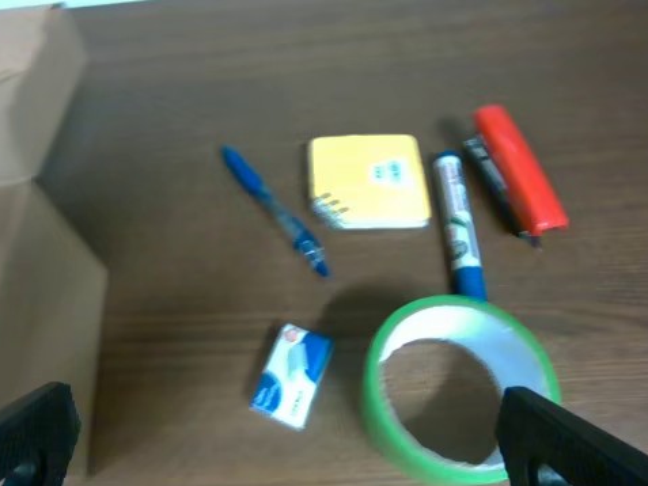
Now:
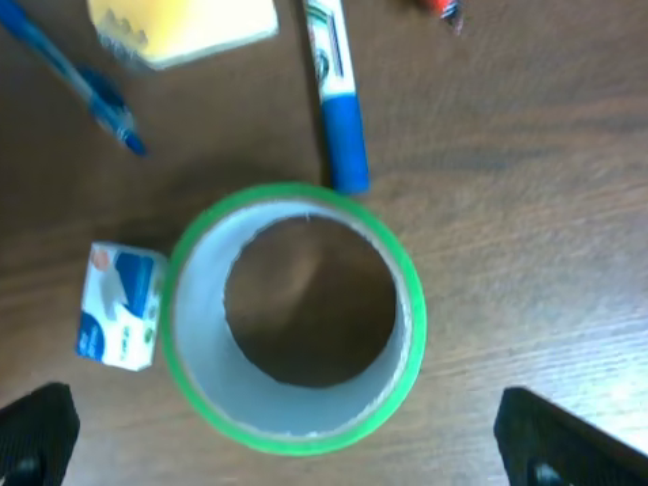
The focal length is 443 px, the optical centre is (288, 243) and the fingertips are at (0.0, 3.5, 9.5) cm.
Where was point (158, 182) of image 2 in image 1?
[331, 297]
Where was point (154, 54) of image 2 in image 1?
[347, 221]
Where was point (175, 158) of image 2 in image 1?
[347, 283]
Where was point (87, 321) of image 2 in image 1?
[266, 380]
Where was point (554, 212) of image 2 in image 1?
[611, 368]
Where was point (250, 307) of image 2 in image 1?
[393, 397]
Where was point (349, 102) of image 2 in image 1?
[477, 272]
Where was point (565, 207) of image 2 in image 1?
[618, 366]
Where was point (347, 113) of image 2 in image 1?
[475, 277]
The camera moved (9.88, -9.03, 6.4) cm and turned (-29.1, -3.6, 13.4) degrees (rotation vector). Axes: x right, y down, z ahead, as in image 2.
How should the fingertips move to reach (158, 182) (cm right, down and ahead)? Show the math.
In image 1: (331, 297)
Lens distortion: small
Corrected for the turn = (331, 297) rotated by (29.1, 3.6, -13.4) degrees = (348, 48)
Parallax in x = 348 - 158 = 190 px
Pixels from centre = 348 - 288 = 60 px
Depth = (focal length × move right - pixels from centre × move ahead) / parallax = (443 × 9.88 - 60 × 6.4) / 190 = (4376.84 - 384) / 190 = 3992.84 / 190 = 21.0 cm
Right of the camera = (x - centre x) × depth / focal length = (158 - 288) × 21.0 / 443 = -6.2 cm
Down from the camera = (y - centre y) × depth / focal length = (182 - 243) × 21.0 / 443 = -2.9 cm
From the fingertips = (right, down, depth) - fingertips = (-6.2, -2.9, 21.0) - (0.0, 3.5, 9.5) = (-6.2, -6.4, 11.5) cm
Between the fingers? no
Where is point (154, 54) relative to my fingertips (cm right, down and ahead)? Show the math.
In image 1: (347, 221)
Lens distortion: small
Corrected for the turn = (347, 221) rotated by (29.1, 3.6, -13.4) degrees = (351, -54)
Parallax in x = 351 - 154 = 197 px
Pixels from centre = 351 - 288 = 63 px
Depth = (focal length × move right - pixels from centre × move ahead) / parallax = (443 × 9.88 - 63 × 6.4) / 197 = (4376.84 - 403.2) / 197 = 3973.64 / 197 = 20.2 cm
Right of the camera = (x - centre x) × depth / focal length = (154 - 288) × 20.2 / 443 = -6.1 cm
Down from the camera = (y - centre y) × depth / focal length = (54 - 243) × 20.2 / 443 = -8.6 cm
From the fingertips = (right, down, depth) - fingertips = (-6.1, -8.6, 20.2) - (0.0, 3.5, 9.5) = (-6.1, -12.1, 10.7) cm
Between the fingers? no
